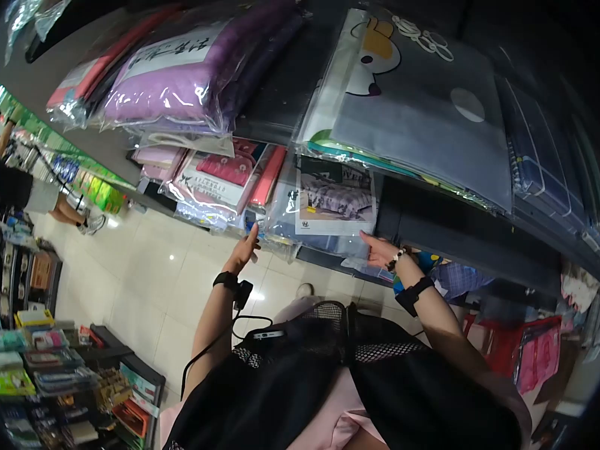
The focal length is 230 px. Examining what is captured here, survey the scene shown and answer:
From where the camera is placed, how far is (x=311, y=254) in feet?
3.875

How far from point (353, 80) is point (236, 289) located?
44.0 centimetres

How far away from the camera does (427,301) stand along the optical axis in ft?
1.223

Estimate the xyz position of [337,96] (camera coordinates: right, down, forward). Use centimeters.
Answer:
(4.8, -15.7, 25.1)

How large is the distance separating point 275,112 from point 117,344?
1.632m

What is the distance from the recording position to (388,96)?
0.823ft

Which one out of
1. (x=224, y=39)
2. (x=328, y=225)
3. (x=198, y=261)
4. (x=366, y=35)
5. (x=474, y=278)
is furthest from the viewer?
(x=198, y=261)

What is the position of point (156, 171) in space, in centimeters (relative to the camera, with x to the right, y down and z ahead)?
(-48.2, -18.3, 65.9)

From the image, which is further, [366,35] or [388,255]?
[388,255]

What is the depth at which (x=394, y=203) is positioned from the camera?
1.868 ft

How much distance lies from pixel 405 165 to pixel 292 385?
0.903ft

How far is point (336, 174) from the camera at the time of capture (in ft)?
1.895

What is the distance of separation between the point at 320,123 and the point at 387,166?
93 millimetres

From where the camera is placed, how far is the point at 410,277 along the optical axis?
0.416 metres

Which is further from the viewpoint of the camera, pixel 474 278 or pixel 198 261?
pixel 198 261

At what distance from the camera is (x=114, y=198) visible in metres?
1.153

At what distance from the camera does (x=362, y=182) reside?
0.572 m

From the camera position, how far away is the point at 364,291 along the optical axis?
1.266 m

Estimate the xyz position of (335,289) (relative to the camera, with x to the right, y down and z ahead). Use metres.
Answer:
(0.201, 0.363, 1.250)

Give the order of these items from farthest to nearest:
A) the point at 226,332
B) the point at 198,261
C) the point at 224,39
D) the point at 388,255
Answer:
1. the point at 198,261
2. the point at 388,255
3. the point at 226,332
4. the point at 224,39

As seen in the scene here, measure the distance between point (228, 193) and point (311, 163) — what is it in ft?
0.735

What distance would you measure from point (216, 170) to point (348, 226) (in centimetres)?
36.6
